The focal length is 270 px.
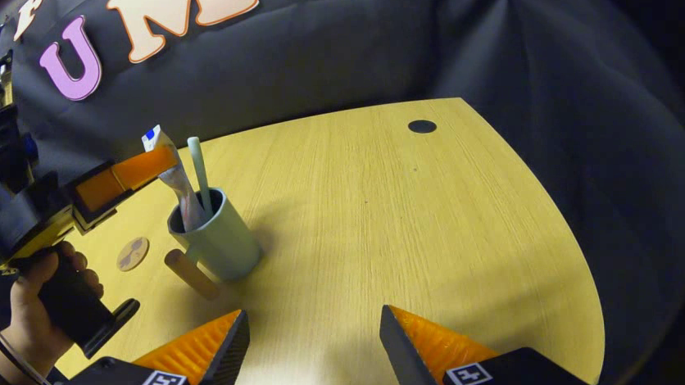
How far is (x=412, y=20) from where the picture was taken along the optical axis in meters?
0.46

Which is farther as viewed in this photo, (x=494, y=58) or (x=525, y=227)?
(x=494, y=58)

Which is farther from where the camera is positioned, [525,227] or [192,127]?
[192,127]

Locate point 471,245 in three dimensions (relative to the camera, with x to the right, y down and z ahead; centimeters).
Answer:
(15.0, 6.6, 27.2)

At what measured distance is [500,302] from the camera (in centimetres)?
20.8

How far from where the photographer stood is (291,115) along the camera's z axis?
24.74 inches

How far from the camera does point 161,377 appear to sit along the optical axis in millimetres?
54

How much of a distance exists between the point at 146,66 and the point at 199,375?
0.75 meters

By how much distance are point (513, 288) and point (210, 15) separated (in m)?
0.76

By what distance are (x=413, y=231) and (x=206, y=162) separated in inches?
19.89

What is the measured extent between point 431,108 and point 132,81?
30.88 inches

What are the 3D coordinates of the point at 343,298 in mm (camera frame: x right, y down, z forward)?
(4, 123, 250)

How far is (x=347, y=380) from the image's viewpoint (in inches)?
6.96

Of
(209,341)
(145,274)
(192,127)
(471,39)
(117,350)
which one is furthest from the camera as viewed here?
(192,127)

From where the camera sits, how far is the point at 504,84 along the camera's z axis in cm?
55.9

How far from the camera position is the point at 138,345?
21.0cm

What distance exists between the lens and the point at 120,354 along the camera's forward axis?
0.633 feet

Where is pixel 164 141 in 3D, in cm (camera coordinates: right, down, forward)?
(-15.7, -5.5, 19.2)

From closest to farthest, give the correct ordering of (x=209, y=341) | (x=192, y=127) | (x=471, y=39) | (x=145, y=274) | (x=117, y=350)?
(x=209, y=341) → (x=117, y=350) → (x=145, y=274) → (x=471, y=39) → (x=192, y=127)

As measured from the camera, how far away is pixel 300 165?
1.540ft

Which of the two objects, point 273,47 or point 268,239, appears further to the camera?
point 273,47

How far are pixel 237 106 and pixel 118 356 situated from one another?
2.151 feet

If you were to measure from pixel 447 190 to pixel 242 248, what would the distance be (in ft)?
0.93
